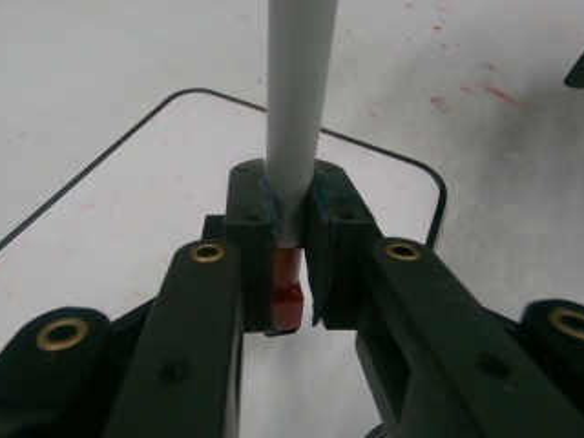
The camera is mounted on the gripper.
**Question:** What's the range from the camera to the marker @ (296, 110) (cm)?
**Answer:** 8.5 cm

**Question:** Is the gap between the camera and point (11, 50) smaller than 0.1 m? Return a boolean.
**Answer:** False

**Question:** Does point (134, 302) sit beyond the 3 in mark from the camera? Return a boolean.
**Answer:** True

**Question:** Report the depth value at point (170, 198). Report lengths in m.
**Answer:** 0.181 m

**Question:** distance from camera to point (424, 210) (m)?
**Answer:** 0.191 m

